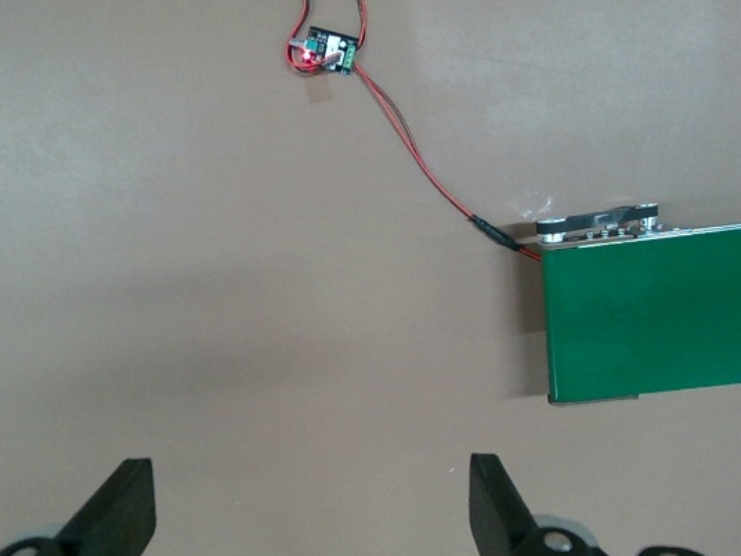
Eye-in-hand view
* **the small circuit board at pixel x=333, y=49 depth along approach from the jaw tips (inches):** 15
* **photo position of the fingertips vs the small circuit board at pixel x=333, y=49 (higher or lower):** lower
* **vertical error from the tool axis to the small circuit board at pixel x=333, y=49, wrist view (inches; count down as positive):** -9
